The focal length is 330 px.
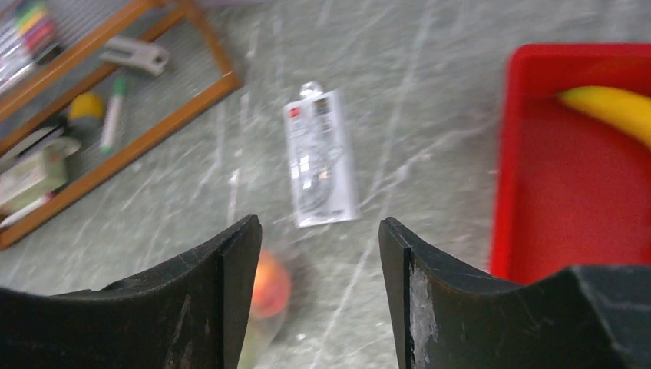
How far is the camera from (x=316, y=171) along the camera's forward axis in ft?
1.438

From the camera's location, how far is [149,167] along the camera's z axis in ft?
1.691

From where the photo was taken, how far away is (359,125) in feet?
1.433

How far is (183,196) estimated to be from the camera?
488mm

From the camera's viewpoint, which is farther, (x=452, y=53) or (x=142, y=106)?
(x=142, y=106)

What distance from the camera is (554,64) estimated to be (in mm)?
328

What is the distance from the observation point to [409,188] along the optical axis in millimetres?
404

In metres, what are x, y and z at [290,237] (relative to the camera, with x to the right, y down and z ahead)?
(-0.053, 0.070, 0.433)

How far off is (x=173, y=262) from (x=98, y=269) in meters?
0.529

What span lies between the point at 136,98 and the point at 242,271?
54.8 cm

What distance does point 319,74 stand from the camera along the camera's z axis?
467 mm

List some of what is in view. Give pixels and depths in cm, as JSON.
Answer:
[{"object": "peach ball", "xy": [271, 285], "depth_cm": 37.0}]

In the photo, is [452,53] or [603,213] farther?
[452,53]

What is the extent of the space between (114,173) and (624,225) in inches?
26.73

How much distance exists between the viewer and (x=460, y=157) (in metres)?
0.396

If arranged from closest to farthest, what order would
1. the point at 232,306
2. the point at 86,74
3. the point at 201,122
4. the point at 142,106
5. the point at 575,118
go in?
the point at 232,306 → the point at 575,118 → the point at 201,122 → the point at 142,106 → the point at 86,74

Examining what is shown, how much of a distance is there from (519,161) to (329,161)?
0.733 feet

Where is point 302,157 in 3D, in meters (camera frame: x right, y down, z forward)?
(-0.040, -0.034, 0.448)
